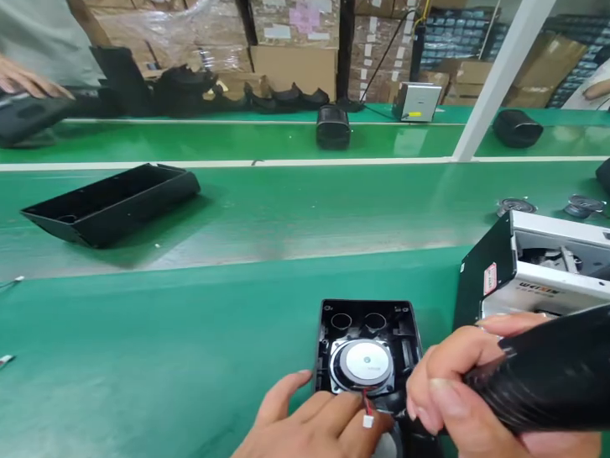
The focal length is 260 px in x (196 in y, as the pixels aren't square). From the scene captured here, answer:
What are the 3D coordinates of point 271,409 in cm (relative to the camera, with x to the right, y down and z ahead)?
(-2.3, 16.5, 17.5)

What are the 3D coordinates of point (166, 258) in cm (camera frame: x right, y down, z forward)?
(-20.2, 6.1, 43.7)

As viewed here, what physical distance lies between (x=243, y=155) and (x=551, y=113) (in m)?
1.646

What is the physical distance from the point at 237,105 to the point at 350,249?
3.295 ft

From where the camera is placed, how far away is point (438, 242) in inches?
16.44

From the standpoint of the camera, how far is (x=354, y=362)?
226 millimetres

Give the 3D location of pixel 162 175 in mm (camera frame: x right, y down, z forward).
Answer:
(-250, -124, 547)

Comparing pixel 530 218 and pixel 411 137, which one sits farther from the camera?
pixel 411 137

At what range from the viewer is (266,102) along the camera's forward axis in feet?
3.690

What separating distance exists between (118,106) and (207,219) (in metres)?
0.766

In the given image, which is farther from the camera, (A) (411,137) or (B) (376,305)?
(A) (411,137)

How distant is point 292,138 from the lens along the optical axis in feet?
3.719

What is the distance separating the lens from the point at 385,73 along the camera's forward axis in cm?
285.4

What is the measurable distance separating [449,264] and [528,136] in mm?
745

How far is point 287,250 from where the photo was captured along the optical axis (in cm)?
43.1

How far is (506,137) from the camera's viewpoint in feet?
2.563

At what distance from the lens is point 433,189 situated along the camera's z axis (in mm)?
588

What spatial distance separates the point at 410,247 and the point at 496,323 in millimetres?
319

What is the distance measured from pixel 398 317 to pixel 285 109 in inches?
43.11

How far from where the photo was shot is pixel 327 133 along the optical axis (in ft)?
2.492
